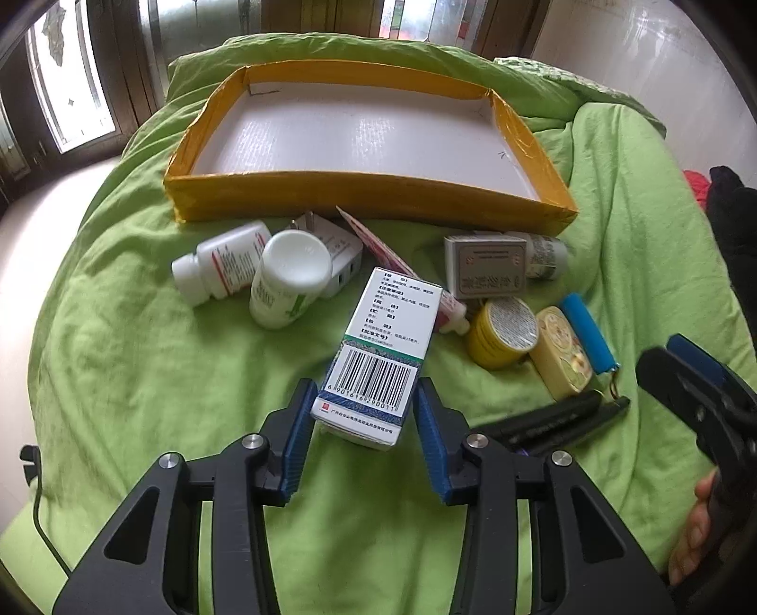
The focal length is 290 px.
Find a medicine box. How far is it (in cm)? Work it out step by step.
Pixel: (386, 350)
Edges: (340, 344), (420, 372)
Apparent size = sqrt((420 - 340)**2 + (372 - 344)**2) = 85 px
Real size ~ 3.3 cm
Depth = focal length * real size / apparent size = 290 * 3.3 / 85 = 11.3 cm
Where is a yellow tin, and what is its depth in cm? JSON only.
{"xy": [501, 333], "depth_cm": 14.9}
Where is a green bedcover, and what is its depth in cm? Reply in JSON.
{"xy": [141, 378], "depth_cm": 12.4}
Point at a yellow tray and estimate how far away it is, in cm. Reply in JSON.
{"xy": [369, 194], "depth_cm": 16.9}
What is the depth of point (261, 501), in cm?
6.4
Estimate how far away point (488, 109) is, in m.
0.279
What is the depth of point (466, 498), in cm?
6.3
